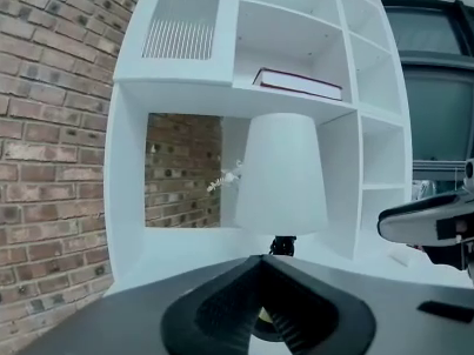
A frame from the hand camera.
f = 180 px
Query: How big is the shade along its longest side in inches?
Result: Somewhere around 6.7 in.
Query: Check whether the width of the shade is under 2.5 in. Return a boolean.
Result: False
Query: Work out how far the shade is from the camera's viewpoint. In inches, please.
Result: Depth: 9.2 in.
